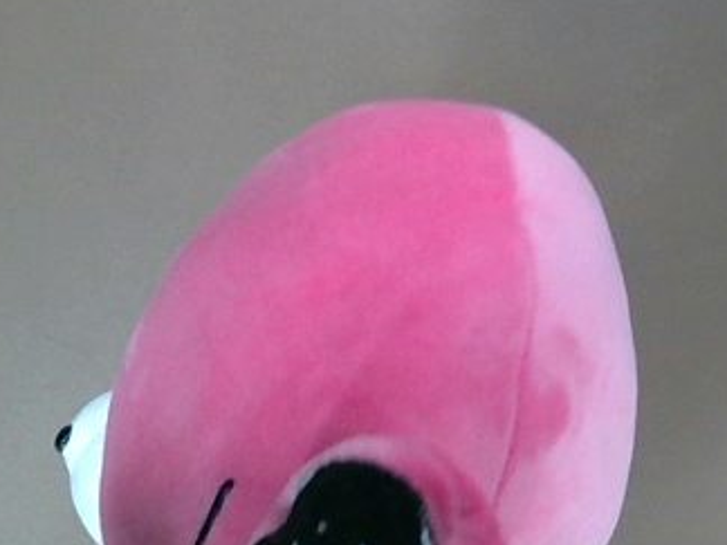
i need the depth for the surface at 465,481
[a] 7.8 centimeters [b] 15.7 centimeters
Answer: b
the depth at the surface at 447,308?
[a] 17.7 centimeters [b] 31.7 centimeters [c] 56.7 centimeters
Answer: a
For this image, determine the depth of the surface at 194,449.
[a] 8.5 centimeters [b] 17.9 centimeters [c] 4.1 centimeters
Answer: b
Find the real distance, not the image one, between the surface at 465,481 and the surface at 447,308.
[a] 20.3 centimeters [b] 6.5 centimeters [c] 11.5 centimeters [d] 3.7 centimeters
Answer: d
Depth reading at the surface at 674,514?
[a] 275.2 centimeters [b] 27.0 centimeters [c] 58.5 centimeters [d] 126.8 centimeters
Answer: c
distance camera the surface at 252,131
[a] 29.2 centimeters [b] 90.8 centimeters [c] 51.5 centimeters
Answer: c
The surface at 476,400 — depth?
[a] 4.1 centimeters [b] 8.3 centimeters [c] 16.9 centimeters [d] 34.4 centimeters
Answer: c
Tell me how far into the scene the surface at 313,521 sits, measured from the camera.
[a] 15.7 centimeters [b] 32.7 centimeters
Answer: a
